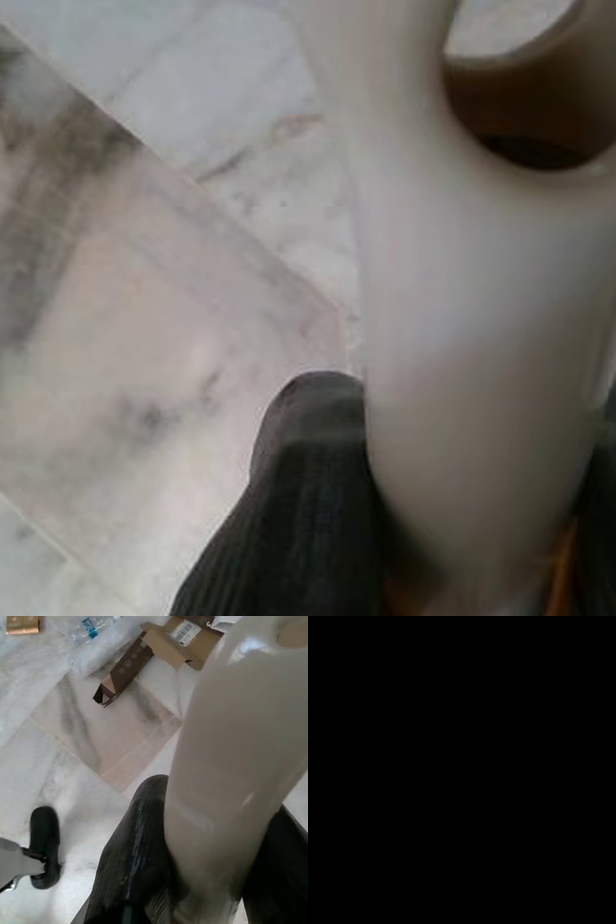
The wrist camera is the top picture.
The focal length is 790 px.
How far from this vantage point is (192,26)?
29.41 inches

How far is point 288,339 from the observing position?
704 mm

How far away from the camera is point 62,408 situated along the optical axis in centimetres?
74.0

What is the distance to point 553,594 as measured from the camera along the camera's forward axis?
7.2 centimetres

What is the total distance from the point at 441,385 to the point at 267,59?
0.71m

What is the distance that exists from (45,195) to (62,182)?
0.067 ft

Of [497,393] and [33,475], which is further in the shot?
[33,475]

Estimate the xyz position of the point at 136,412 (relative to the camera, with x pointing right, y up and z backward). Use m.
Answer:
(-0.153, -0.095, -0.726)

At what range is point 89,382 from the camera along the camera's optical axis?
2.416 ft

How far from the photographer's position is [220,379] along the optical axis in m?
0.71

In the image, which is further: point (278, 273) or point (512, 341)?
point (278, 273)

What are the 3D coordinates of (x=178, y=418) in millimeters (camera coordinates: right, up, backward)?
(-114, -99, -717)

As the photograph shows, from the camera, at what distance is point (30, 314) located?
75.3 cm

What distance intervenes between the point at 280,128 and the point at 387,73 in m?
0.67

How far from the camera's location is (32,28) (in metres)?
0.78

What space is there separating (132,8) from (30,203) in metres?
0.20

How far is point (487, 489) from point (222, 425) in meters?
0.66

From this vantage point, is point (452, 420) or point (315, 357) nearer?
point (452, 420)

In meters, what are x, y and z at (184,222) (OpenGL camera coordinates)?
(-0.109, 0.075, -0.731)

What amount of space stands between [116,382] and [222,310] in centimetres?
11.8

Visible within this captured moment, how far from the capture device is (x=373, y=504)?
0.07 meters
